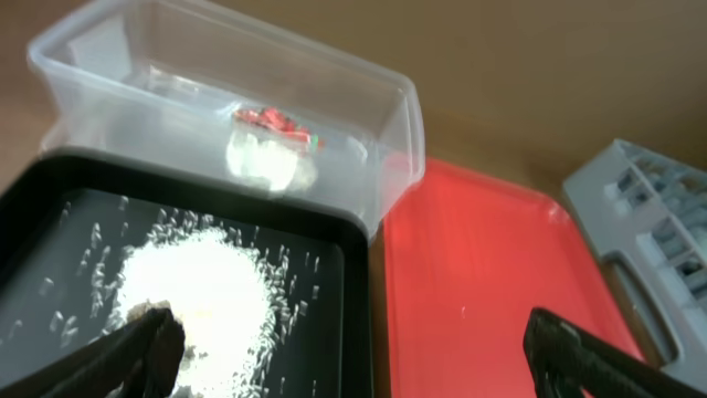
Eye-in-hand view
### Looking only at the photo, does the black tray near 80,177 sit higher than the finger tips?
Yes.

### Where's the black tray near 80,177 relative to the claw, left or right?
Left.

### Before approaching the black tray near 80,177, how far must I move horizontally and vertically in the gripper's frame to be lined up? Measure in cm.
Left by 22.8 centimetres and down by 4.1 centimetres.

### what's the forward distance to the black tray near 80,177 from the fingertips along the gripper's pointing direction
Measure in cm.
20.3 centimetres.

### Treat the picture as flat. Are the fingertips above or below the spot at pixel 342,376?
Above.

